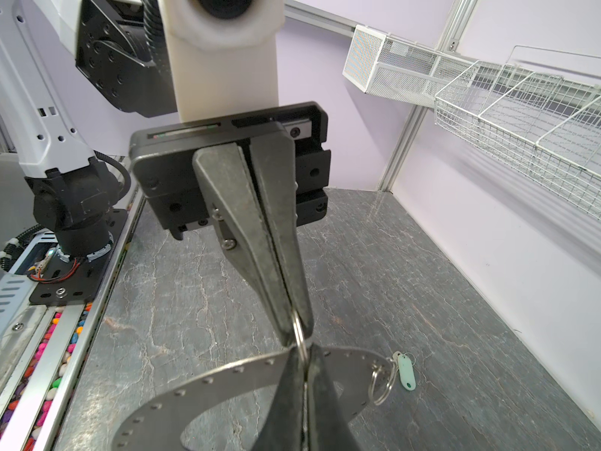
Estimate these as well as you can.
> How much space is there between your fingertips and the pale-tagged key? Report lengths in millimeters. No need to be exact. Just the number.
365
